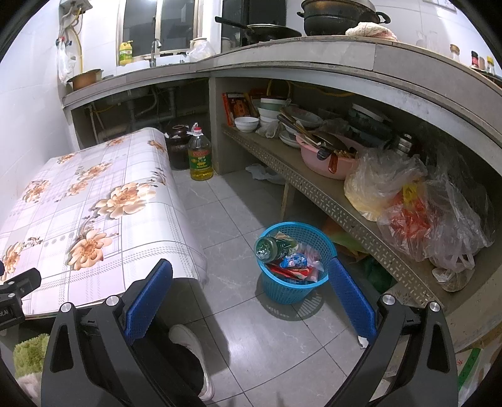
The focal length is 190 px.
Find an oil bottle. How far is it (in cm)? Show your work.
Position in the image: (199, 146)
Opposite edges: (187, 152), (211, 150)
Apparent size = √((211 - 187)² + (152 - 150)²) = 24 px
Actual size ≈ 15.3 cm
Depth = focal length × actual size / apparent size = 190 × 15.3 / 24 = 121.1 cm
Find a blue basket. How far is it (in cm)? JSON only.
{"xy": [281, 291], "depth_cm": 54.1}
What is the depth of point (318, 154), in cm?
45.7
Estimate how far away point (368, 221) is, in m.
0.437
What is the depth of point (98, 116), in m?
1.138
